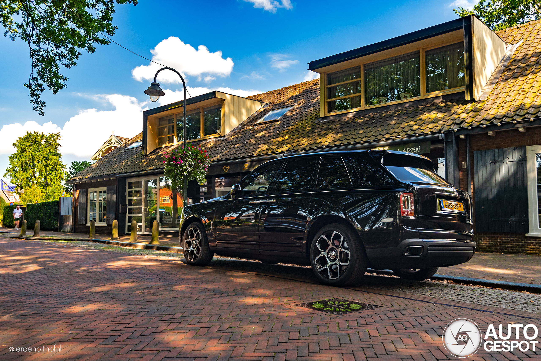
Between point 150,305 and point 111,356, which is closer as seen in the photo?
point 111,356

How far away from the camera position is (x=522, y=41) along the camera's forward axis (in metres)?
13.4

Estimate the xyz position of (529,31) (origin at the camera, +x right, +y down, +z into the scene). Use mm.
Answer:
(8646, -4985, 13820)

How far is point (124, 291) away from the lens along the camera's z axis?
5375mm

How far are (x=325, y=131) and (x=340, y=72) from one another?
2.47 m

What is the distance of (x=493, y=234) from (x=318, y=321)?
25.8ft

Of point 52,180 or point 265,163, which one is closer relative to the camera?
point 265,163

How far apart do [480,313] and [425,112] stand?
8474 millimetres

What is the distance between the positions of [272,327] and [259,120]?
15015 mm

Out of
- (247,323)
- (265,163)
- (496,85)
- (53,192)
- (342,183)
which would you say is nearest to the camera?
(247,323)

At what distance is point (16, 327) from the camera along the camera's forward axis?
384cm

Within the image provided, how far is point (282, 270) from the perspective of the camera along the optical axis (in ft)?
23.6

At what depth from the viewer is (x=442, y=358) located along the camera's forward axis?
2.92 m

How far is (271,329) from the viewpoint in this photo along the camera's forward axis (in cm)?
360

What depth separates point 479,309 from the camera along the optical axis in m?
4.41

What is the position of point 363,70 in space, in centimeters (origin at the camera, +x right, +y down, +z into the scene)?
(313, -371, 1398)

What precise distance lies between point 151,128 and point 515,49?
16093 millimetres

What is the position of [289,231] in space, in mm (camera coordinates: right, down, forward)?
(266, 725, 5887)

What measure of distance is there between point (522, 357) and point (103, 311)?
12.5 ft

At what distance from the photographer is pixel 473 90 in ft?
36.8

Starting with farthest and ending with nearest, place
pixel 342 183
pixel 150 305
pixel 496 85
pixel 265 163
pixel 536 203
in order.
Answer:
pixel 496 85 → pixel 536 203 → pixel 265 163 → pixel 342 183 → pixel 150 305

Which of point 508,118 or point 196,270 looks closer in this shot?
point 196,270

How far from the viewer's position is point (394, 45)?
12.7 m
